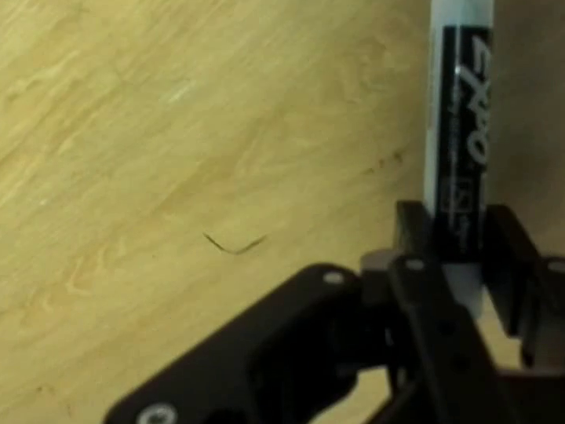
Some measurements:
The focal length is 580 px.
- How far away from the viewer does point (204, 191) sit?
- 36.1 cm
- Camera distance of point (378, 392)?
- 48.8 cm
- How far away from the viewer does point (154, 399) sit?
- 9.0 cm
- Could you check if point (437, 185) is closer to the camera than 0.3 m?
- Yes
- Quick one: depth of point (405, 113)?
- 32.0 cm
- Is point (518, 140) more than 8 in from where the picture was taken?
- Yes
